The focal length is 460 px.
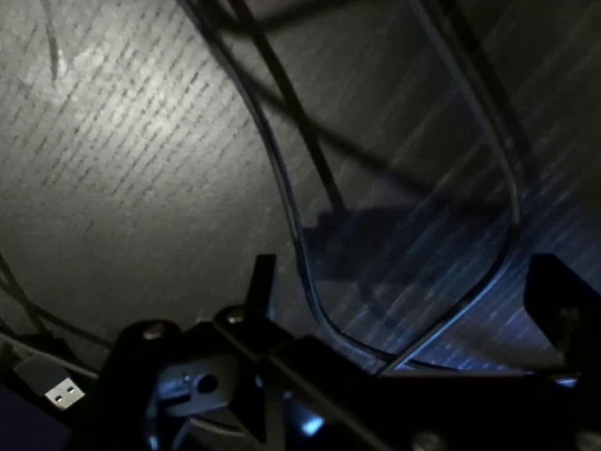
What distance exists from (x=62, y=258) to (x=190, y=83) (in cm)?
9.3

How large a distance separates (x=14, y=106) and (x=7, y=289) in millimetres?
80

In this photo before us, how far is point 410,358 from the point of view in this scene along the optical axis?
18.1cm

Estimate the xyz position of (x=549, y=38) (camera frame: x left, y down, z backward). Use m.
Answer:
(-0.075, -0.056, -0.137)

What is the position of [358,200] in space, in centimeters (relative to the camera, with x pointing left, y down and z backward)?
(-2.1, -0.9, -16.5)

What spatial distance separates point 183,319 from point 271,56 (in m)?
0.112

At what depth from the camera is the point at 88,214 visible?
0.183 m

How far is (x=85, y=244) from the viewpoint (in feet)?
0.619

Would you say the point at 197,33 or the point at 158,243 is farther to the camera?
the point at 158,243

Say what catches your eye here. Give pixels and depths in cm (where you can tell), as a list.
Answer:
- black cable [300,258]
- USB plug [61,392]: 20.6 cm

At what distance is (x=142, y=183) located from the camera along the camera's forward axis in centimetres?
17.5

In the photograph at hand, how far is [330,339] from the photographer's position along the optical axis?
0.188 metres

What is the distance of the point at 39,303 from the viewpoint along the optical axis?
0.665ft

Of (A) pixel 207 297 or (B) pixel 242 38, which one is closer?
(B) pixel 242 38

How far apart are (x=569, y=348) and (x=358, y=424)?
9.0 centimetres

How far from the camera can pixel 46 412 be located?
0.206m

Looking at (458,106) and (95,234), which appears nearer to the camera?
(458,106)

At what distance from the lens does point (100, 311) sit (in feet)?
0.656
